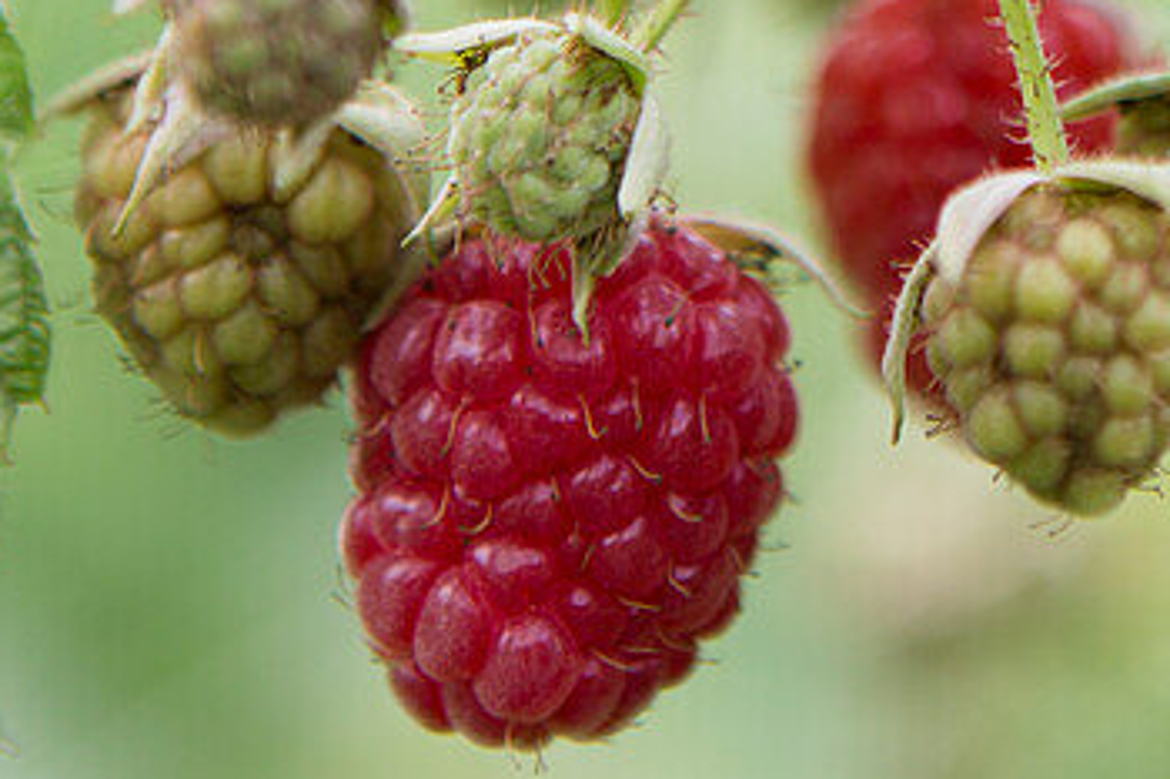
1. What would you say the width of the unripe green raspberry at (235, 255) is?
0.5 inches
